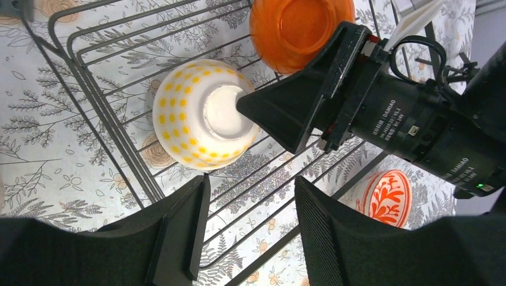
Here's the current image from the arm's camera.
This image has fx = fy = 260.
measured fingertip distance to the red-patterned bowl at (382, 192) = 0.393 m
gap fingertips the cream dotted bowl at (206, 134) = 0.098 m
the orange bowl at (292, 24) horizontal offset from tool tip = right: 0.039 m
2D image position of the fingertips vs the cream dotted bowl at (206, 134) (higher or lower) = lower
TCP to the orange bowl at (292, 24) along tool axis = 0.167 m
